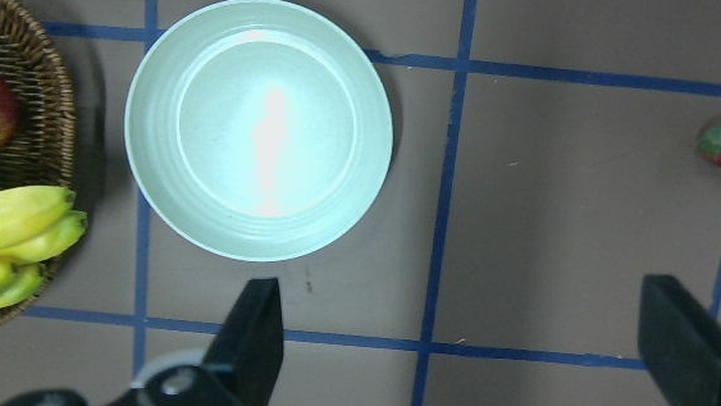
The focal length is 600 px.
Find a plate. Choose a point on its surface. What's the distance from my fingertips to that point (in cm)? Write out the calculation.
Where the fingertips would meet: pixel (459, 289), depth ~ 15.9 cm
Plate: pixel (259, 114), depth ~ 46.1 cm
Forward = object depth - fingertip depth = 46.1 - 15.9 = 30.2 cm
Right of the fingertips ~ -13.2 cm
Down from the fingertips ~ -6.1 cm
Distance = sqrt(forward**2 + right**2 + down**2) = sqrt(30.2**2 + (-13.2)**2 + (-6.1)**2) = 33.5 cm
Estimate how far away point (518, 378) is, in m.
0.515
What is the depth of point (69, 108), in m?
0.428
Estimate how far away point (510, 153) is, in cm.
47.7
